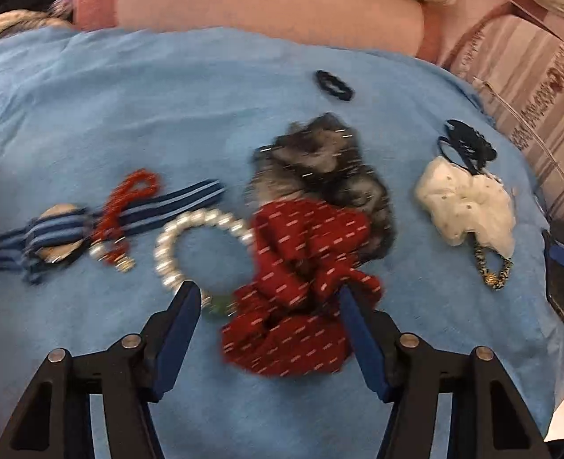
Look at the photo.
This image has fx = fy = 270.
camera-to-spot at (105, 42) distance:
25.8 centimeters
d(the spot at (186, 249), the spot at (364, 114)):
25.1 centimeters
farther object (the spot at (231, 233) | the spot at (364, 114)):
the spot at (364, 114)
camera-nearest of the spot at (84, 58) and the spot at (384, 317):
the spot at (384, 317)
